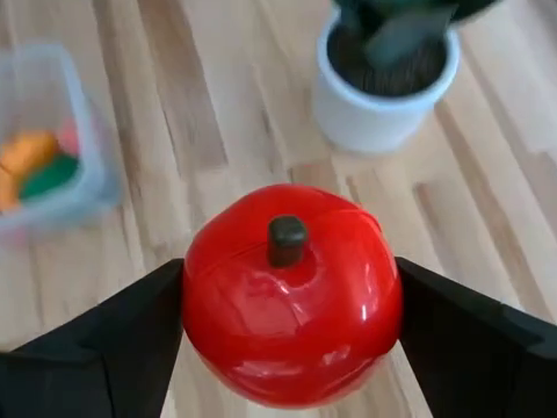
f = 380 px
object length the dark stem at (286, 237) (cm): 1
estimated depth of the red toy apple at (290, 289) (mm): 80
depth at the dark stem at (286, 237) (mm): 74
